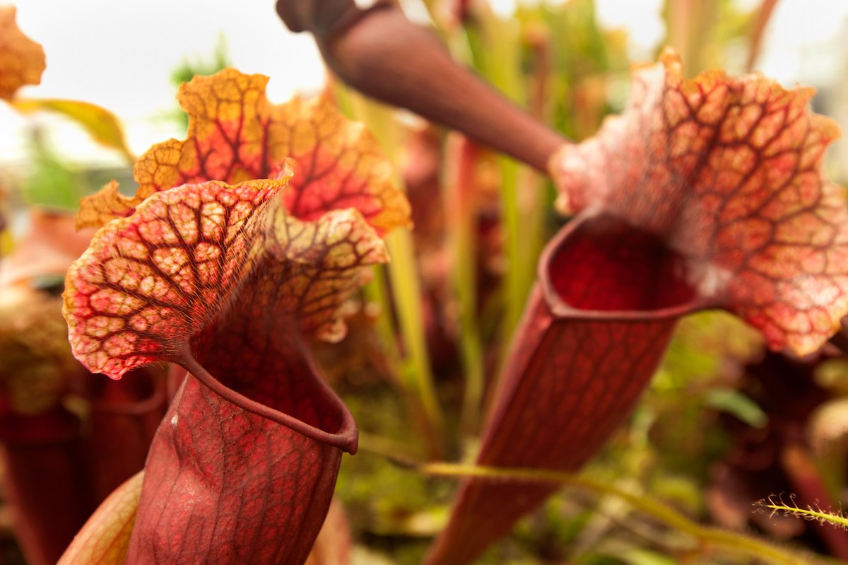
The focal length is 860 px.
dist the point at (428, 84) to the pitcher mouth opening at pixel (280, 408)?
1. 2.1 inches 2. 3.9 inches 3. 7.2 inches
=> 2
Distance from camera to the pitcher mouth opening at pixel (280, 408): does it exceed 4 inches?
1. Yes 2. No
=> 1
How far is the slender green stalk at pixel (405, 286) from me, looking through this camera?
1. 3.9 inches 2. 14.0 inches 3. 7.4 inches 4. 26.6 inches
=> 2
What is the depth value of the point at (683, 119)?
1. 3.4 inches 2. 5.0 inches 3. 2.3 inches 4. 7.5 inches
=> 4
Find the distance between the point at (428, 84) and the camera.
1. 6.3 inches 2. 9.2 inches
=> 2
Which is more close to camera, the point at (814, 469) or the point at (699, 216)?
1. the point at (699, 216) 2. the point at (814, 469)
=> 1
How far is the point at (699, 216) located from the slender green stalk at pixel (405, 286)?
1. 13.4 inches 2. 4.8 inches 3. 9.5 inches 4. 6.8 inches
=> 4
